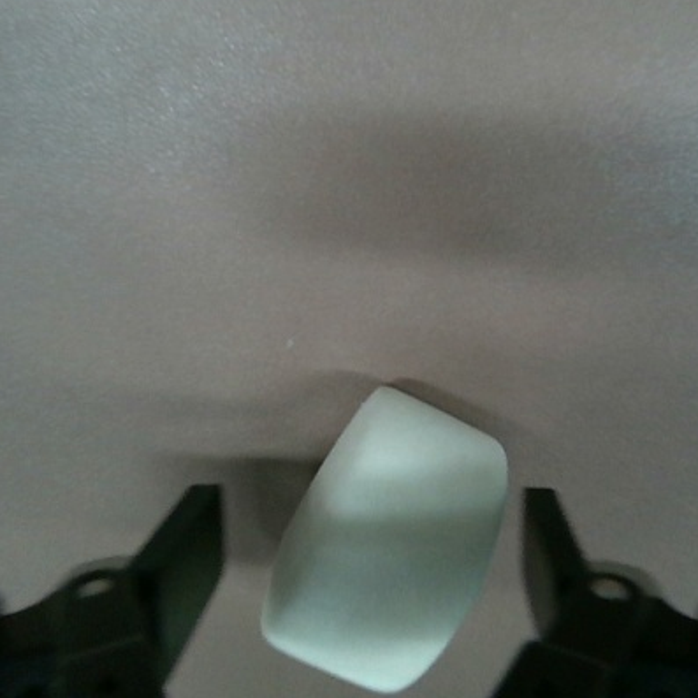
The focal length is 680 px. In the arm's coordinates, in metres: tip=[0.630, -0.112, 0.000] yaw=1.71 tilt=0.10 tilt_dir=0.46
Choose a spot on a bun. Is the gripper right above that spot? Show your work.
Bun: at (387, 559)
Going straight down, the gripper lands at: (370, 541)
Gap right in the image ≈ 0.004 m
Gap up in the image ≈ 0.010 m, ignoring height (the point only appears below the landing spot because of the viewpoint)
Image right, in the arm's axes = (cos(yaw), sin(yaw)) = (cos(1.71), sin(1.71)) = (-0.139, 0.990)
Image up, in the arm's axes = (-sin(yaw), cos(yaw)) = (-0.990, -0.139)
Move = gap right · image right + gap up · image up = 0.004 · (-0.139, 0.990) + 0.010 · (-0.990, -0.139) = (-0.010, 0.003) m
New position = tip + move = (0.630, -0.112) + (-0.010, 0.003) = (0.620, -0.109) m
Distance to move = √((-0.010)² + 0.003²) = 0.010 m
Lined up (within 0.02 m)? 0.010 < 0.02, so yes
